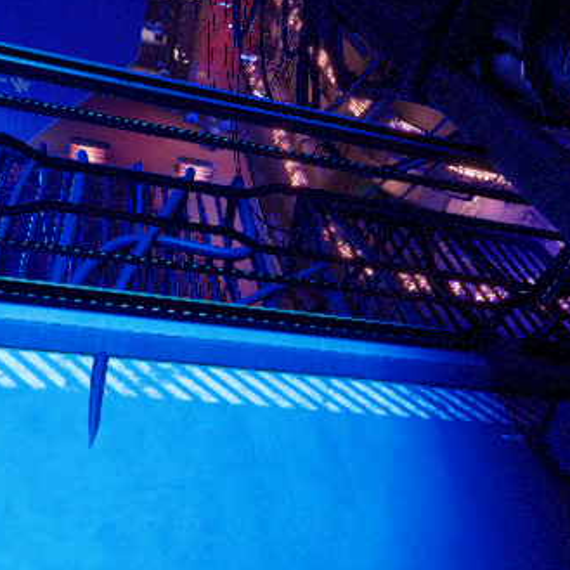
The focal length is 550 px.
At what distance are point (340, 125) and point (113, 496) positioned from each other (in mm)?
2029

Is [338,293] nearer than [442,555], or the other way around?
[442,555]

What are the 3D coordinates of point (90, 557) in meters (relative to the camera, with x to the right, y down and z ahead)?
(-0.81, 1.13, 2.07)

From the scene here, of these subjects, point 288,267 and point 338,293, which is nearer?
point 338,293

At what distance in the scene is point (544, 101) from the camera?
3737mm

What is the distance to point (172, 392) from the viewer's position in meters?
2.97

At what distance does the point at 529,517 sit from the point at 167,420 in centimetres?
206

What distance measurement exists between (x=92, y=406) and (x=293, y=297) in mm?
23977

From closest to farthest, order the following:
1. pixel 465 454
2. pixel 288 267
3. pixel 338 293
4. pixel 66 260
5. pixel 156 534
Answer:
1. pixel 156 534
2. pixel 465 454
3. pixel 66 260
4. pixel 338 293
5. pixel 288 267

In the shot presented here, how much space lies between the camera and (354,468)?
292cm

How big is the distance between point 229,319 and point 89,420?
1067 mm

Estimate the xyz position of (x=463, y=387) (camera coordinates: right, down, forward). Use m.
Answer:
(1.18, 0.72, 3.81)

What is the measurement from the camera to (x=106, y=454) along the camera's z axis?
2.51 meters

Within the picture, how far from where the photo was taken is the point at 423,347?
3.80m

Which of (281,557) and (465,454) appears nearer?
(281,557)

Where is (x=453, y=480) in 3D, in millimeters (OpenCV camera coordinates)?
(932, 1117, 3077)

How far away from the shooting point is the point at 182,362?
3185mm

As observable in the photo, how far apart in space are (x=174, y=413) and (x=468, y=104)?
2.28 metres

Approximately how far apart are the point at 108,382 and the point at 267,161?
3374cm

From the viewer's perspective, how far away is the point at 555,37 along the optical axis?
3312mm

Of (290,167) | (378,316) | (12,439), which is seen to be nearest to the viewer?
(12,439)

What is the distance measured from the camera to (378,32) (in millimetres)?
4524

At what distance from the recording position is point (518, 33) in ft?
11.5
